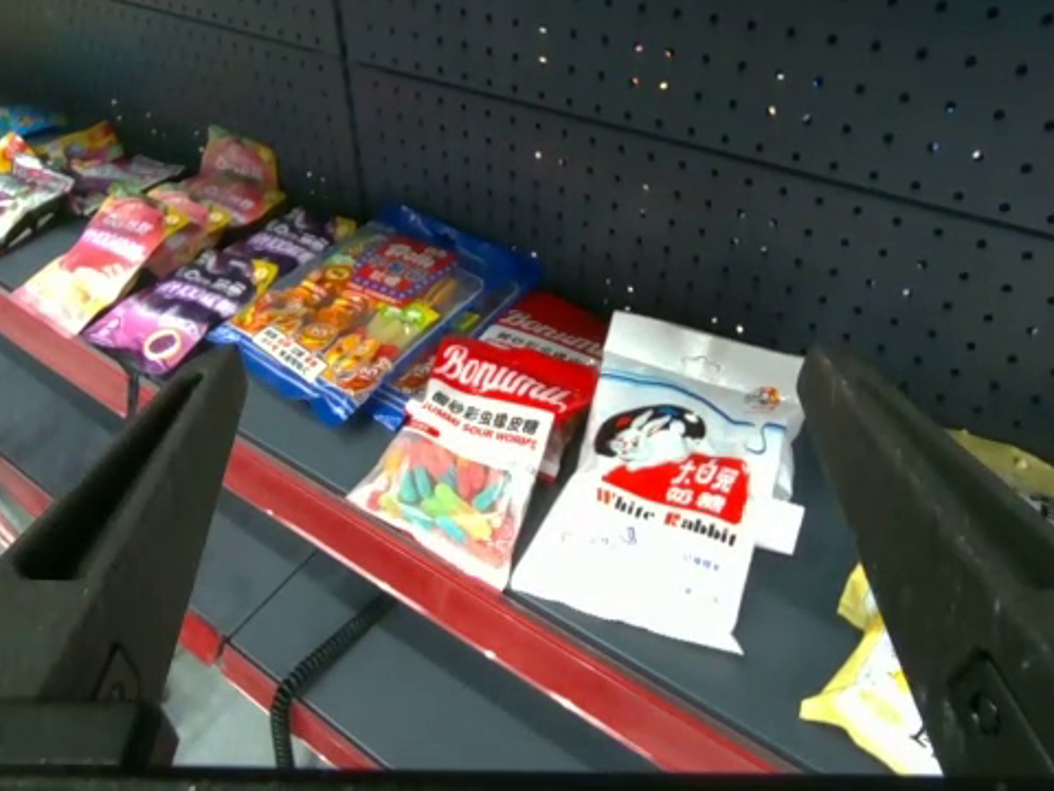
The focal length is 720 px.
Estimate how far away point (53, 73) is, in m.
0.971
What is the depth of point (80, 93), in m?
0.964
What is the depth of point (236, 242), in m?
0.770
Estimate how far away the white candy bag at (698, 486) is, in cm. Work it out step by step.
Real span ≈ 14.4 cm
Edges: (582, 450), (800, 519)
Span in pixels = √((800 - 582)² + (519 - 450)²) = 229 px
Distance from the camera = focal length × real span / span in pixels = 720 × 14.4 / 229 = 45.3 cm
